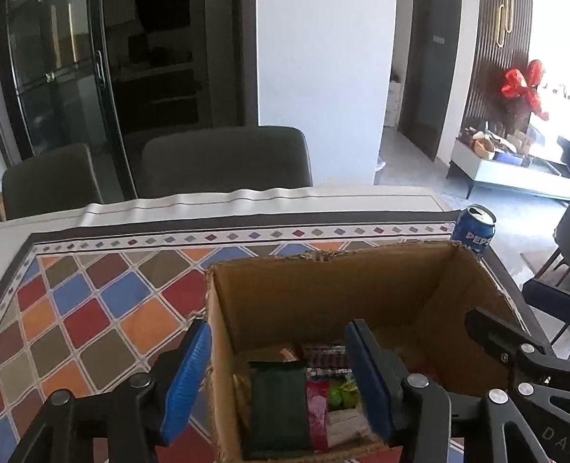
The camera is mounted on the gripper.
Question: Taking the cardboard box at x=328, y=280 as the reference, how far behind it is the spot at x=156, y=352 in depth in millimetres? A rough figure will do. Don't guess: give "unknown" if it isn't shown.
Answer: 63

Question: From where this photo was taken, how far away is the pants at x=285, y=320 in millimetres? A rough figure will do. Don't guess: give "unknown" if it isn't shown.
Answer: unknown

